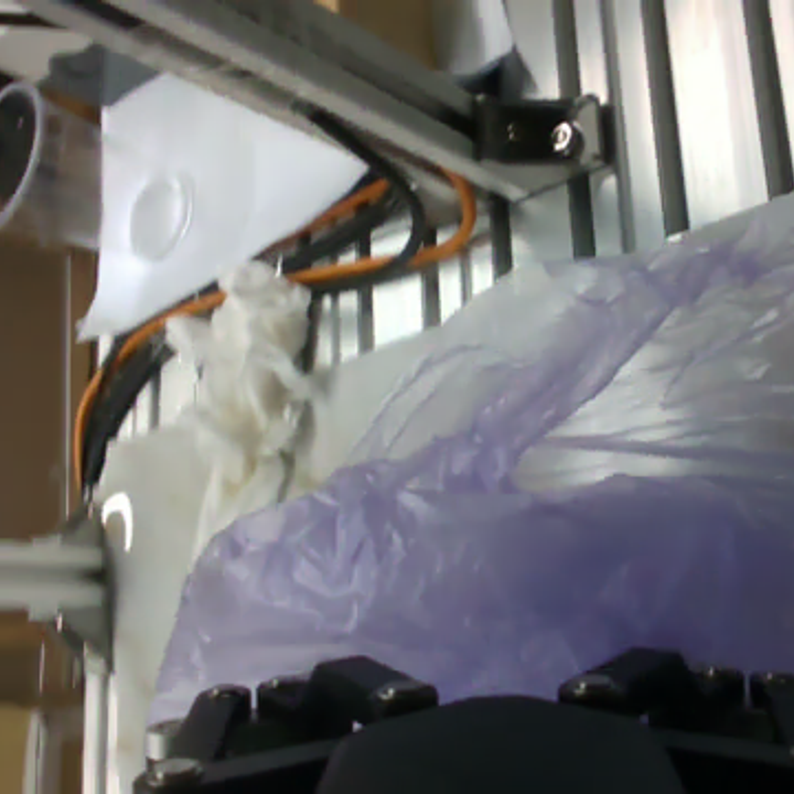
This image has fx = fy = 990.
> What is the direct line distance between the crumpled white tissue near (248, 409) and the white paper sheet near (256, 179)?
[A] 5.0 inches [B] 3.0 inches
[A]
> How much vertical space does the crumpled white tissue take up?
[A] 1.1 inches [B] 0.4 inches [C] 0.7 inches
[A]
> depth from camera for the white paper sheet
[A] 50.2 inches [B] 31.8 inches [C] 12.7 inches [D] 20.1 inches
[D]
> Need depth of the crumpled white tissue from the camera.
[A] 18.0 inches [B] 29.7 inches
[A]
